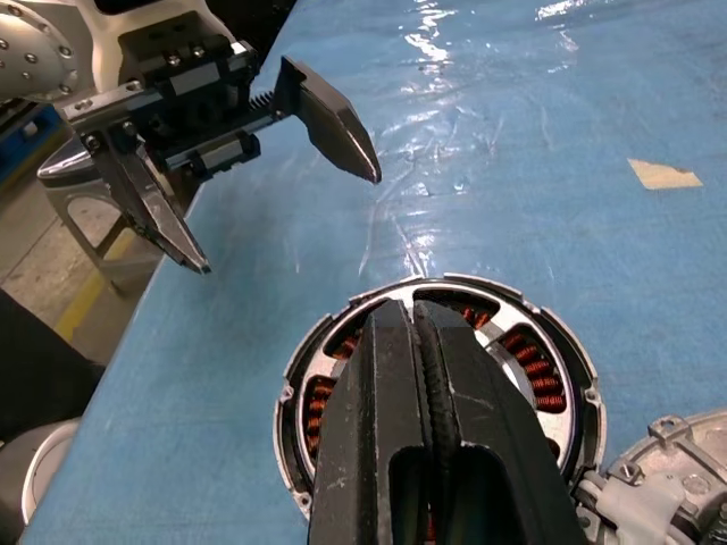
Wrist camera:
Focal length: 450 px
Query: Work out how far the spot at (544, 372) is from the camera's viewpoint. Answer in m. No need to be exact. Digits only.
Result: 0.13
Query: Work out how far the spot at (534, 140) is from the camera's viewpoint. Answer in m. No need to be exact. Digits only.
Result: 0.28
Query: Work out how far the spot at (216, 470) is from the camera's viewpoint. Answer in m. No need to be exact. Digits only.
Result: 0.17
Query: Work out how far the spot at (341, 447) is from the camera's viewpoint. Answer in m. No need to be exact. Digits only.
Result: 0.06
